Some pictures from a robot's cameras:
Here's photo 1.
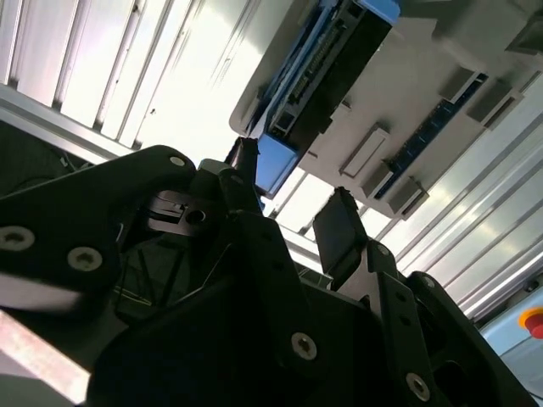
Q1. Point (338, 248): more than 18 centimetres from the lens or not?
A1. nope

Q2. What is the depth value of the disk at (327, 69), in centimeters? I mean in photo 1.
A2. roughly 15.0 centimetres

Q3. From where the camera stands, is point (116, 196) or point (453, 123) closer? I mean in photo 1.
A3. point (116, 196)

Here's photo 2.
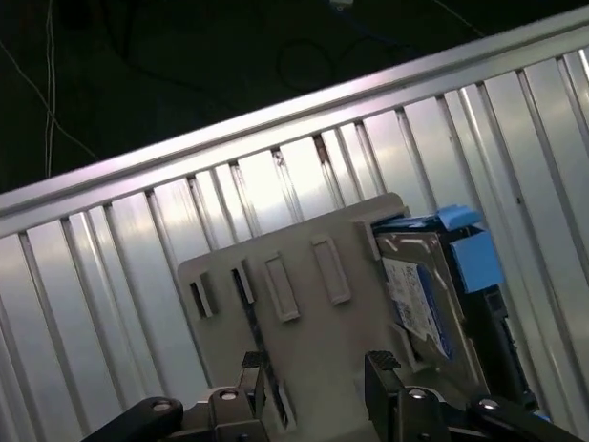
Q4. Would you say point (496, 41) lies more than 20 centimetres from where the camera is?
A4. yep

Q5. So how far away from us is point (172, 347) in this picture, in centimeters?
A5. roughly 33.7 centimetres

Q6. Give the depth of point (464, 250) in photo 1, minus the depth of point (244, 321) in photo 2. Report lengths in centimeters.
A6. 6.5 centimetres

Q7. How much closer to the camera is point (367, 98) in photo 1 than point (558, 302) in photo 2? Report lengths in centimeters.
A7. 4.7 centimetres

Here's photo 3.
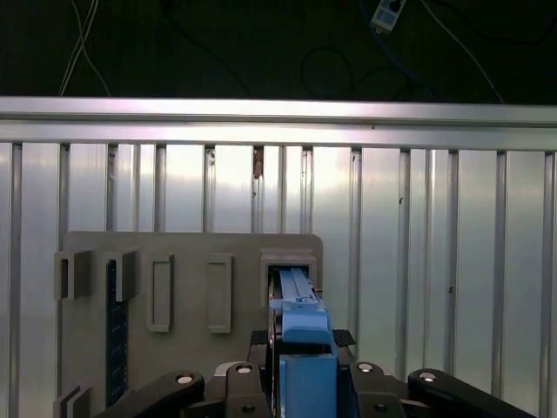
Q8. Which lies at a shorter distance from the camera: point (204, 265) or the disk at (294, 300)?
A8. the disk at (294, 300)

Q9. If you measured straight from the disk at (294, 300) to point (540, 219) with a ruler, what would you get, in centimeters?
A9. roughly 24.6 centimetres

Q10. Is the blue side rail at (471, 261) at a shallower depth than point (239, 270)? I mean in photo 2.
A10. yep

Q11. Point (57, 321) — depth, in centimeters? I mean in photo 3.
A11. roughly 28.1 centimetres

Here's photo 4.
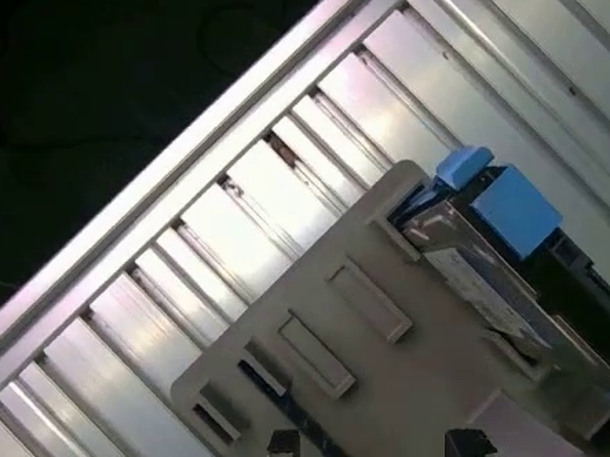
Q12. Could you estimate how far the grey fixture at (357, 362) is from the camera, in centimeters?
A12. roughly 32.8 centimetres

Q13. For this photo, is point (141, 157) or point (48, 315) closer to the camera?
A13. point (48, 315)

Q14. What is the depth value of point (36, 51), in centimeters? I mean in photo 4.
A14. roughly 122.0 centimetres

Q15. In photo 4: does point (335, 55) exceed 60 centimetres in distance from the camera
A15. nope

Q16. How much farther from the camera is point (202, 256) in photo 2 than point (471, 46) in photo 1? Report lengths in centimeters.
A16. 18.1 centimetres

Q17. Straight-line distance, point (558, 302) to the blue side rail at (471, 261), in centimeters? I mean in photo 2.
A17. roughly 23.2 centimetres

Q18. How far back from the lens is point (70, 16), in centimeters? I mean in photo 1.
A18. roughly 27.8 centimetres

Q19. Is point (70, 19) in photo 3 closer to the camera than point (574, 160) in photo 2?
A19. nope

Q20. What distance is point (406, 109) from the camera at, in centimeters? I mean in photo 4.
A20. roughly 34.6 centimetres

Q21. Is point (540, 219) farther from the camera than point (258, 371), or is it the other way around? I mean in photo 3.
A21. point (540, 219)

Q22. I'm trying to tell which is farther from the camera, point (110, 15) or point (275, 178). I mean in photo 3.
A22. point (110, 15)

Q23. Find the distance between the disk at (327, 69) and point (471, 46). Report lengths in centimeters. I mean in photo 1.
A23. roughly 6.8 centimetres

